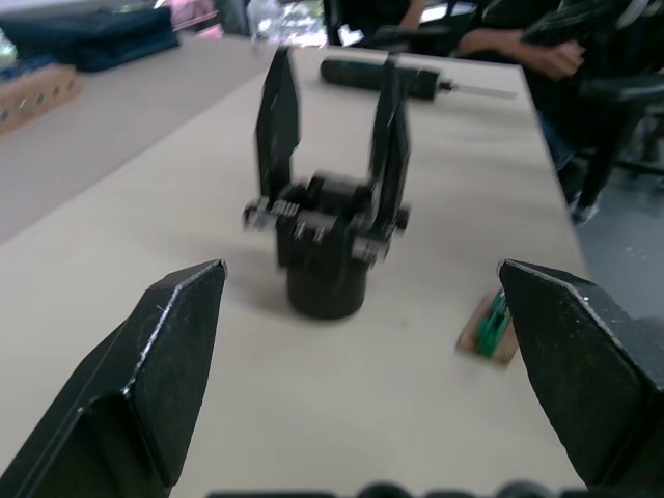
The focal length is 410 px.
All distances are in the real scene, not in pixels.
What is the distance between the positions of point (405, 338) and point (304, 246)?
7.9 cm

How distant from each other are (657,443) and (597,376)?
0.012 meters

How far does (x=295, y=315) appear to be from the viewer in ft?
0.761

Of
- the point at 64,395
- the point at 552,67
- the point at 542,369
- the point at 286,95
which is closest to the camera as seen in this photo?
the point at 64,395

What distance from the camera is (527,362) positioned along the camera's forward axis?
8.7 cm

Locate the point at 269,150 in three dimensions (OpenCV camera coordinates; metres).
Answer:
(-0.028, -0.044, 0.187)

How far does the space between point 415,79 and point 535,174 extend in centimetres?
21.7

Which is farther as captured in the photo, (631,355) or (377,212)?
(377,212)

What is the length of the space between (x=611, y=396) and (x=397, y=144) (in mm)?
128

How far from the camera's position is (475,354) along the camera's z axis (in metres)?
0.217

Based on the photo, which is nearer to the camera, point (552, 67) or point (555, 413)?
point (555, 413)

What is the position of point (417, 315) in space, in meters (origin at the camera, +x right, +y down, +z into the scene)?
(0.050, 0.040, 0.236)

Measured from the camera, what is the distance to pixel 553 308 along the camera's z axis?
7.9 centimetres

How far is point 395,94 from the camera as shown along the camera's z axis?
0.163 metres

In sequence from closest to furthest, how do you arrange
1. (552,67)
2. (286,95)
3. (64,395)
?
(64,395), (286,95), (552,67)

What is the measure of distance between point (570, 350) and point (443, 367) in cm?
14.4

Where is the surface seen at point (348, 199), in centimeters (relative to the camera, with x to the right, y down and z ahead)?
(0.8, -2.4, 20.4)

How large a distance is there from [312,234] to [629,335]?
0.138m

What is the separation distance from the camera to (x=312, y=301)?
22.0cm

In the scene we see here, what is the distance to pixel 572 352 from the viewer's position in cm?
7.2

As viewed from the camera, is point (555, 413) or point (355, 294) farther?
point (355, 294)

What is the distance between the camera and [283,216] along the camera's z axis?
0.198 meters

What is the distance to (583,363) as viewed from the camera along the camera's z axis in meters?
0.070
